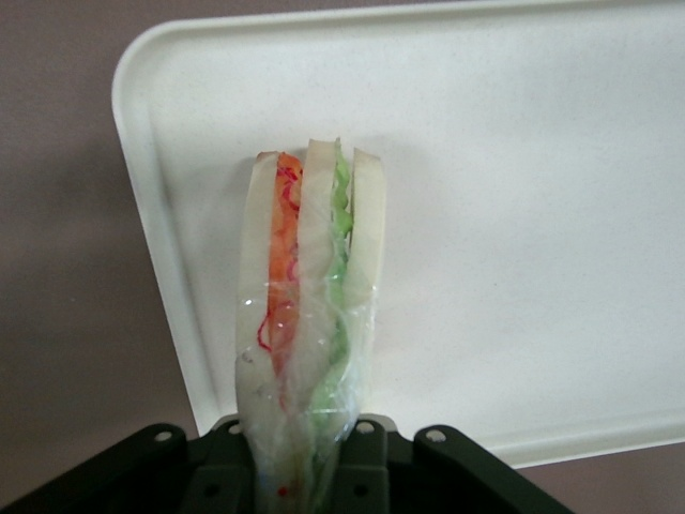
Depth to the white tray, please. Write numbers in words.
ten inches
